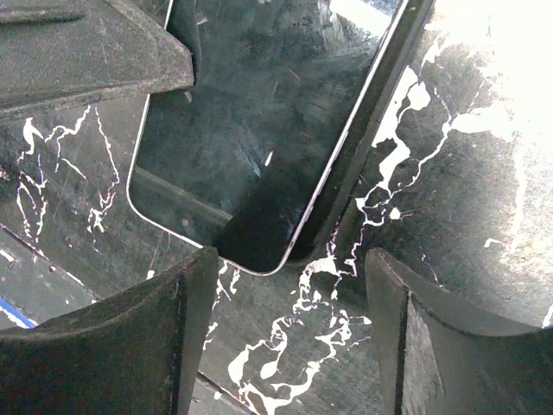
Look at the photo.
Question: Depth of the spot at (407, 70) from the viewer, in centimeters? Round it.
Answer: 12 centimeters

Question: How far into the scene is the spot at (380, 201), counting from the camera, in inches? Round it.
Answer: 6 inches

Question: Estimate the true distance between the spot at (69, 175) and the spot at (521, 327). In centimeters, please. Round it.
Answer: 21 centimeters

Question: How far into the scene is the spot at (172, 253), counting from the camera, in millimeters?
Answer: 197 millimeters

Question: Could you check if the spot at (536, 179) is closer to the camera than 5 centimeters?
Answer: no

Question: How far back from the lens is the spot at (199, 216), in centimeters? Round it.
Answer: 15 centimeters

